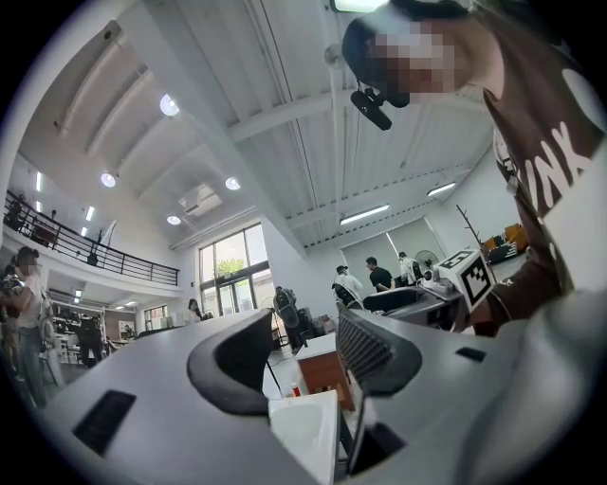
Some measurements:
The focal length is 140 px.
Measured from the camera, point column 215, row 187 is 4579 millimeters away.
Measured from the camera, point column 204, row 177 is 4357 millimeters away.
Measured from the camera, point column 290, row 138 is 1416 millimeters away.
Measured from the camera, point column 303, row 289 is 4251 millimeters away.
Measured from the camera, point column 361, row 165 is 2102 millimeters away.
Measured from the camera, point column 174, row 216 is 4295 millimeters away.
